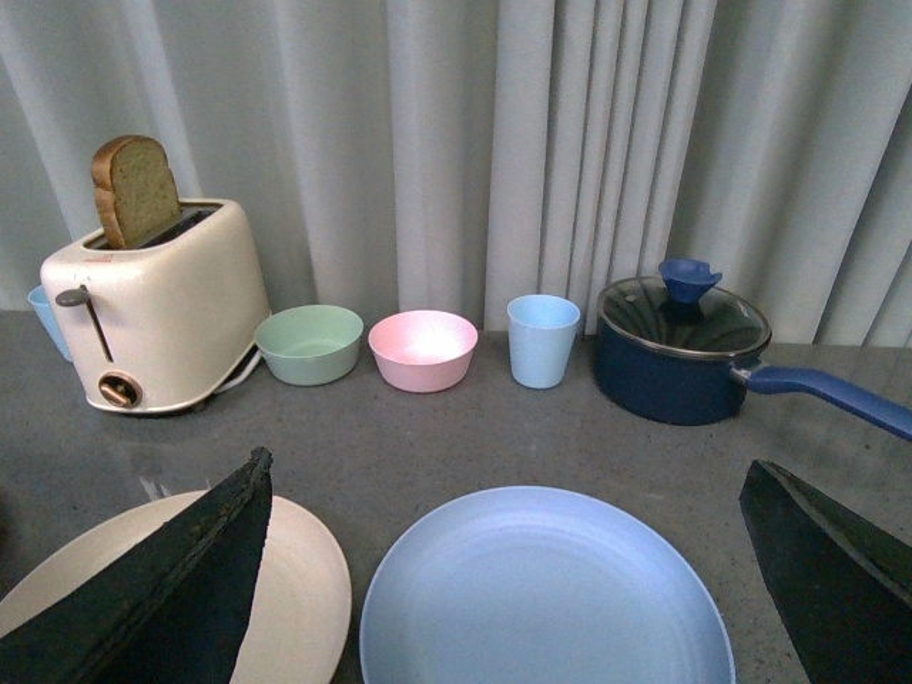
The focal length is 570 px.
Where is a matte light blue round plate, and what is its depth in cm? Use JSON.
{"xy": [517, 584], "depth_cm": 38.5}
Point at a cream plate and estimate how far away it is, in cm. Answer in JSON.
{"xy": [302, 597], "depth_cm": 36.9}
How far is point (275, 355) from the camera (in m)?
0.565
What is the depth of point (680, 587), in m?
0.371
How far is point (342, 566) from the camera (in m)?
0.368
